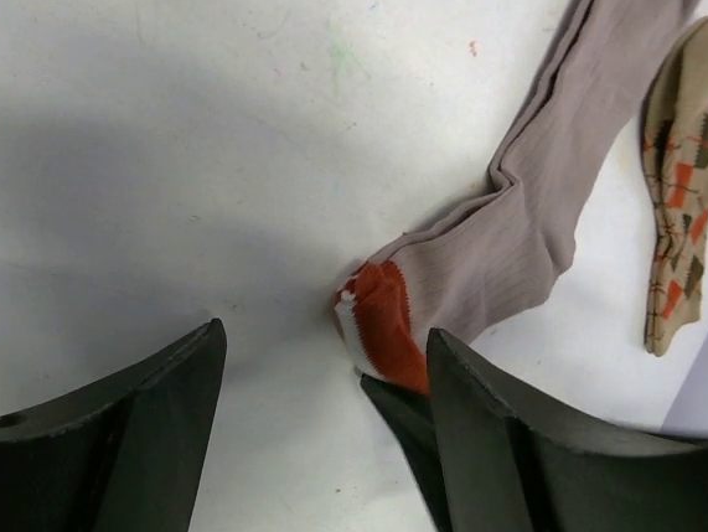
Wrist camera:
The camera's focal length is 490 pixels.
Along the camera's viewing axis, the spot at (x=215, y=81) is 13.1 cm out.
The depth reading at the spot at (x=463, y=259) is 21.8 cm.
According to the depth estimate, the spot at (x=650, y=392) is 52.4 cm from the camera.
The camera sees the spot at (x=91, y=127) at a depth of 11.6 cm.
